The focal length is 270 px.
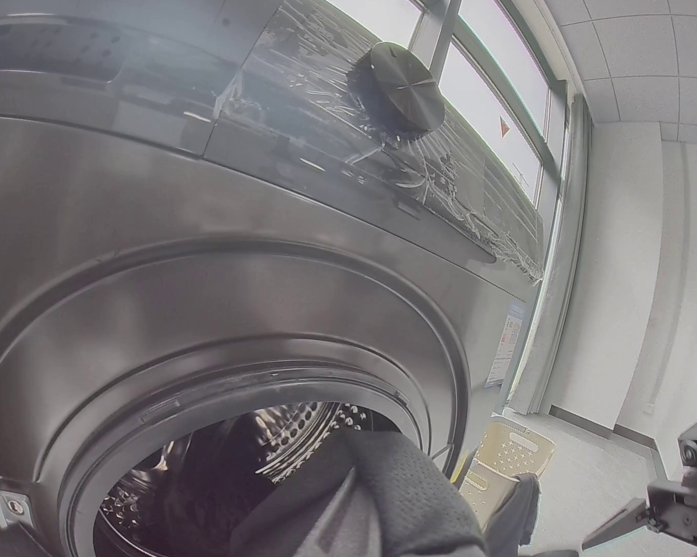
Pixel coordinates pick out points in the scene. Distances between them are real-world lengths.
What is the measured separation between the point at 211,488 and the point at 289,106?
0.507 meters

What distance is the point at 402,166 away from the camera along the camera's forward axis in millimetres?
152

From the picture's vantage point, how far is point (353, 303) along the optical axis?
0.533 feet

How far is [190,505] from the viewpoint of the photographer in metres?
0.285

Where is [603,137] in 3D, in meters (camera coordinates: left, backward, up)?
(-2.275, -1.675, 1.417)

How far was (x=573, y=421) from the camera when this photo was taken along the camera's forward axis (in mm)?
1459

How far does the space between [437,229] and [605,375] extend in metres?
2.306

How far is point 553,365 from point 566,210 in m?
1.239

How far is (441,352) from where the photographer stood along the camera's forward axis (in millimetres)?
221

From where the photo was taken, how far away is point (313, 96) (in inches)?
4.57

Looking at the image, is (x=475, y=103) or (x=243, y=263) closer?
(x=243, y=263)

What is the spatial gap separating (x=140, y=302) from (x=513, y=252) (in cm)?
30.4

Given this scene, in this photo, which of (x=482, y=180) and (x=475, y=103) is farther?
(x=475, y=103)

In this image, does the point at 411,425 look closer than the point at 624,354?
Yes

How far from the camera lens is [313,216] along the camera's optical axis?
13.5 cm

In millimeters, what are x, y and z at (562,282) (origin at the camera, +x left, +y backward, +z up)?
(-1585, -1622, 15)

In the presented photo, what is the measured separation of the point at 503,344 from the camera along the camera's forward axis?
0.290 metres

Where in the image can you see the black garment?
(412, 493)
